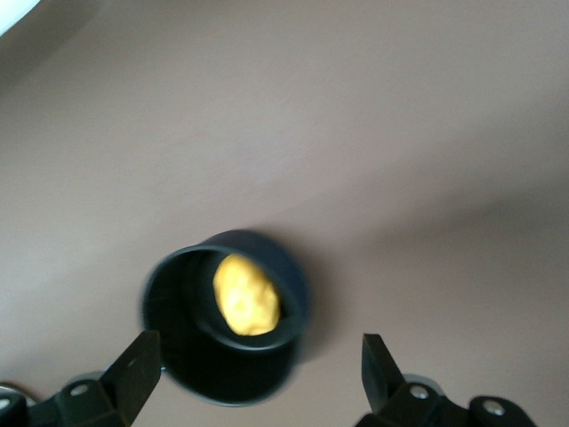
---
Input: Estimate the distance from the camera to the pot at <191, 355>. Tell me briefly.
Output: Roughly 37.8 centimetres from the viewpoint.
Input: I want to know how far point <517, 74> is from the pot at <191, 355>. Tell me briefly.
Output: ~42.3 centimetres
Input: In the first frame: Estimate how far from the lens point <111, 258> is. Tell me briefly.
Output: Around 44.0 centimetres.
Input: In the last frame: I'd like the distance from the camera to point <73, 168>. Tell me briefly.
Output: 42.7 centimetres.
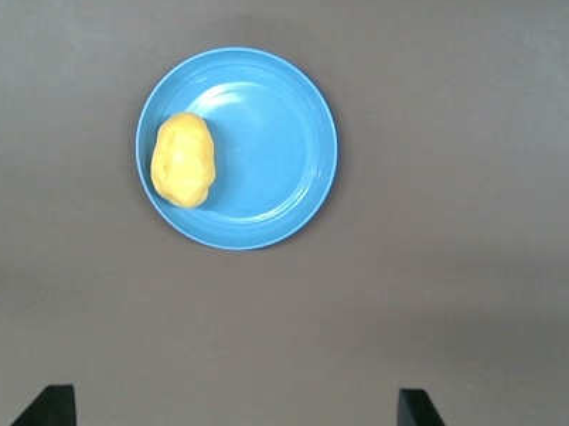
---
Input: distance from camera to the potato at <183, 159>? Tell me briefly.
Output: Close to 50.6 centimetres.
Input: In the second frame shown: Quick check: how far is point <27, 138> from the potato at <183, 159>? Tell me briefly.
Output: It's about 18.2 centimetres.
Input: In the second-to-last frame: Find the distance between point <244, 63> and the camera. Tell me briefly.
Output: It's about 35.4 centimetres away.
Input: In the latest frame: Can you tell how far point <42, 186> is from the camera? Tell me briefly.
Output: Approximately 56.7 centimetres.
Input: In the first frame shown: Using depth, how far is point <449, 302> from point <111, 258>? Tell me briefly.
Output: Just about 40.4 centimetres.
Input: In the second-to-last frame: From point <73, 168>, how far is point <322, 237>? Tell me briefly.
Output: About 32.1 centimetres.
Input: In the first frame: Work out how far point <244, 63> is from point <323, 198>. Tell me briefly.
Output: roughly 16.2 centimetres
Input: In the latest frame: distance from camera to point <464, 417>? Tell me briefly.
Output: Maybe 60.1 centimetres.
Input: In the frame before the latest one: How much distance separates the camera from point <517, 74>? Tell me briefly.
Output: Depth: 29.9 centimetres.
